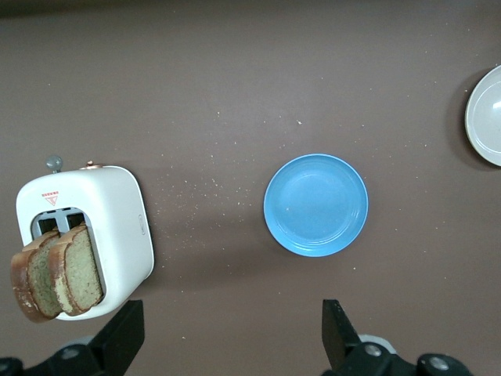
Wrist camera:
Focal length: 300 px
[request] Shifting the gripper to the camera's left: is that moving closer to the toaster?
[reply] yes
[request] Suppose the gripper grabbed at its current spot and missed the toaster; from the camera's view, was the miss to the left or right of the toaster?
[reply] right
